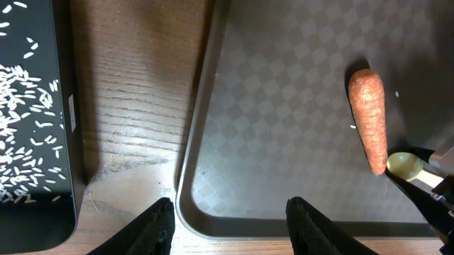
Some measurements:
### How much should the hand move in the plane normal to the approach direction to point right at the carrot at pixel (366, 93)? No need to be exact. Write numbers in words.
right by twelve centimetres / up by one centimetre

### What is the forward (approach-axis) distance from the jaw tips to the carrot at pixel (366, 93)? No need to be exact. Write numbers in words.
eleven centimetres

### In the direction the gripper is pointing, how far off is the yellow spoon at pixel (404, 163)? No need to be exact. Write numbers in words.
fourteen centimetres

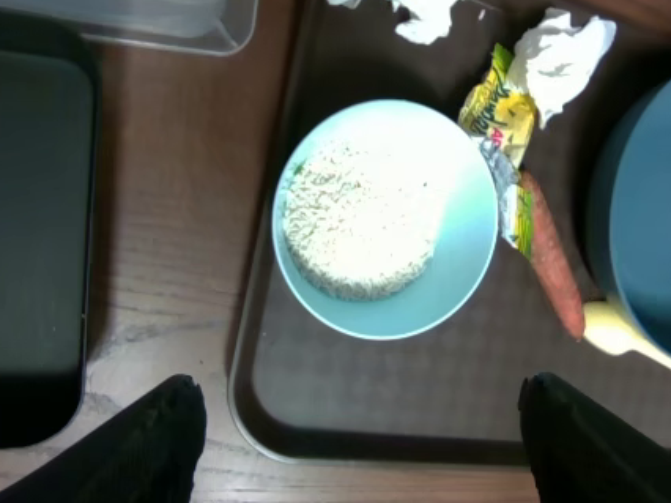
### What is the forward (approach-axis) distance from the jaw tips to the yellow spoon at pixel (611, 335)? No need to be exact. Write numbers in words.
twenty-one centimetres

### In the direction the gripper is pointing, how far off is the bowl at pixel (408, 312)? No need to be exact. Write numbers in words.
sixteen centimetres

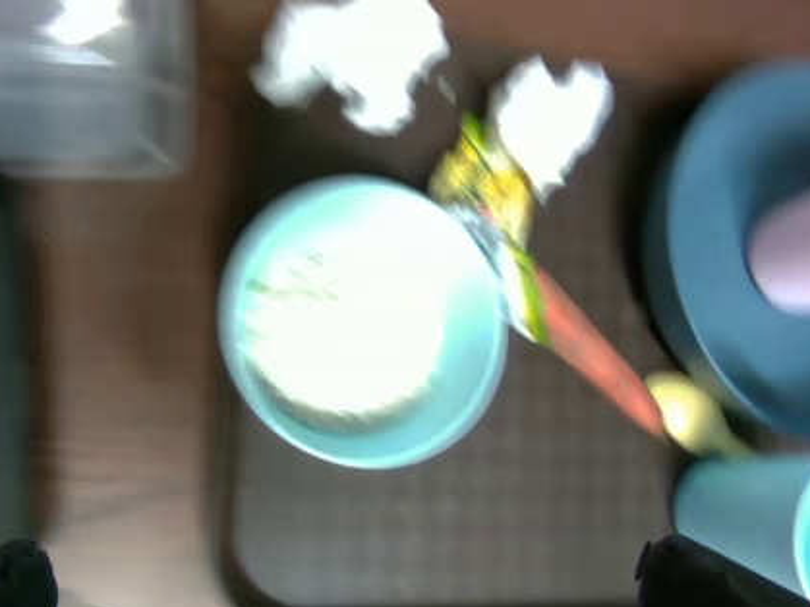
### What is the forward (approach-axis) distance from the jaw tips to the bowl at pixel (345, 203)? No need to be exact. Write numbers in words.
twenty centimetres

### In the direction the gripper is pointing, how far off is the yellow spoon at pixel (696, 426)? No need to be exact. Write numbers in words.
twenty-one centimetres

